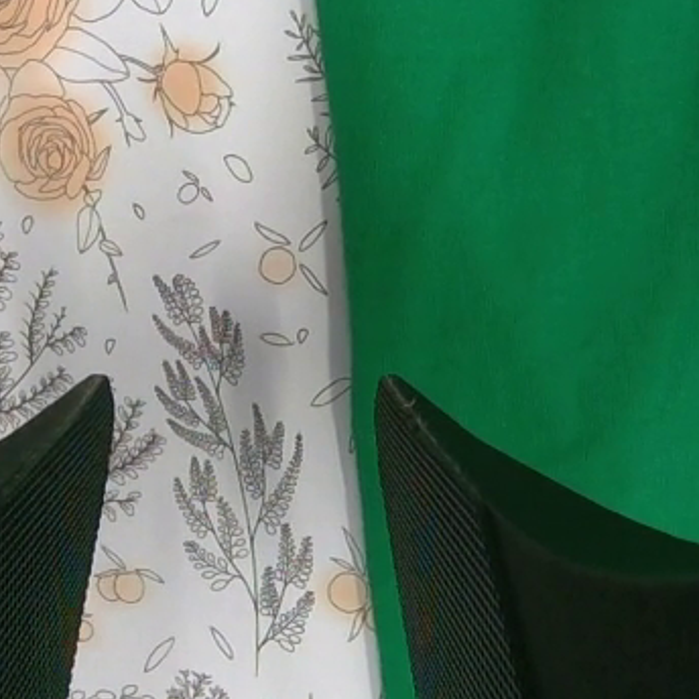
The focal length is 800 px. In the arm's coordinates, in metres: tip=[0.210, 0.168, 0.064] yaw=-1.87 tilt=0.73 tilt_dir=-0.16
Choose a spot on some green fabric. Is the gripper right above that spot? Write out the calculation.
Green fabric: pixel (606, 9)
Where the gripper would land: (269, 336)
Offset right in the image ≈ 0.074 m
Offset up in the image ≈ 0.077 m
Image right, in the arm's axes = (cos(yaw), sin(yaw)) = (cos(-1.87), sin(-1.87)) = (-0.295, -0.956)
Image up, in the arm's axes = (-sin(yaw), cos(yaw)) = (0.956, -0.295)
Move = offset right * image right + offset up * image up = 0.074 * (-0.295, -0.956) + 0.077 * (0.956, -0.295) = (0.052, -0.093) m
Goal = tip + move = (0.210, 0.168) + (0.052, -0.093) = (0.262, 0.075) m
Distance to move = sqrt(0.052^2 + (-0.093)^2) = 0.107 m
Lined up (within 0.02 m)? 0.107 >= 0.02, so no
